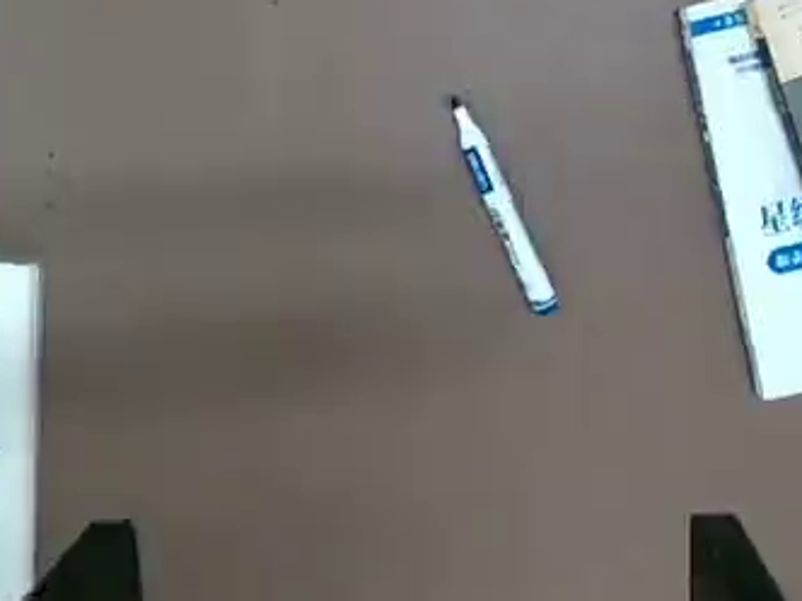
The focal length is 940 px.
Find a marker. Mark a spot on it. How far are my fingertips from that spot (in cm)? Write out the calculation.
Where the fingertips would meet: pixel (422, 522), depth ≈ 15.6 cm
Marker: pixel (489, 179), depth ≈ 53.6 cm
Ahead = object depth - fingertip depth = 53.6 - 15.6 = 38.0 cm
Right of the fingertips ≈ 1.7 cm
Down from the fingertips ≈ -6.3 cm
Total distance = sqrt(ahead^2 + right^2 + down^2) = sqrt(38.0^2 + 1.7^2 + (-6.3)^2) = 38.6 cm
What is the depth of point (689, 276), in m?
0.56
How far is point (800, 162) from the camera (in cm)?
53.6
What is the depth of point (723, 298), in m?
0.56
